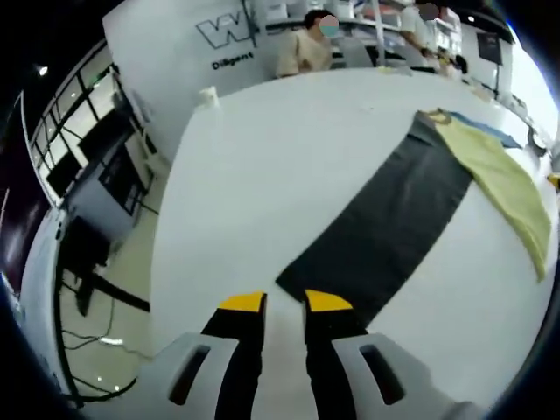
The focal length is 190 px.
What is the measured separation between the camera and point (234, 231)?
0.807 ft

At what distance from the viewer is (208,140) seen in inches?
18.65

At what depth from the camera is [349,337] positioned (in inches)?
2.42

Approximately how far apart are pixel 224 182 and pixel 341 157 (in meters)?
0.21

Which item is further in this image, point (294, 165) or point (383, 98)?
point (383, 98)

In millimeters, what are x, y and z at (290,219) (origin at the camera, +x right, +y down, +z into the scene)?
(7, 10, 241)

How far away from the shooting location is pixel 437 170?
0.790ft

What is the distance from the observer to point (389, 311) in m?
0.14

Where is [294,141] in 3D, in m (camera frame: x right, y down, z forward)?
(0.020, -0.144, 0.367)

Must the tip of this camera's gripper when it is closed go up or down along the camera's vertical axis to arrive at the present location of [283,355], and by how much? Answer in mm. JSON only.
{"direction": "down", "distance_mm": 87}

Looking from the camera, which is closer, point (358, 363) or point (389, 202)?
point (358, 363)

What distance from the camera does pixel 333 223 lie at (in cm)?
22.4

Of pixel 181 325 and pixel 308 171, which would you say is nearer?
pixel 181 325

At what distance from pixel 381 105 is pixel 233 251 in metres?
0.56

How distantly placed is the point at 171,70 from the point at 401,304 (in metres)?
2.10

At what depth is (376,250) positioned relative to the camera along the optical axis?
0.19 m

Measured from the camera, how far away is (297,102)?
1.763 ft

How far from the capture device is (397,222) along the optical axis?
8.04 inches

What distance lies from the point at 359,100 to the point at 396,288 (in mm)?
564

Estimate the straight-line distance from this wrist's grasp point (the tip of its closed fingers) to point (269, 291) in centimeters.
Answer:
7.2

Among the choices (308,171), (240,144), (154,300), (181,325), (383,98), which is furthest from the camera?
(383,98)

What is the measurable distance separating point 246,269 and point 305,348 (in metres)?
0.11

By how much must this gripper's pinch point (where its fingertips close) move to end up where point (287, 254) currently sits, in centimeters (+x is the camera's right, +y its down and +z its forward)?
(0.6, -0.1, 8.6)

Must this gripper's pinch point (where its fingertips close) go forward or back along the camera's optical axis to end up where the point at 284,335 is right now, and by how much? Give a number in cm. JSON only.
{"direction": "forward", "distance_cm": 2.8}

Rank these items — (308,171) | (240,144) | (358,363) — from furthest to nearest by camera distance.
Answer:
(240,144), (308,171), (358,363)

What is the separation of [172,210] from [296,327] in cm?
29.2

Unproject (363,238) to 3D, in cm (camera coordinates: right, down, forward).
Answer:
(9.2, 3.2, 20.3)
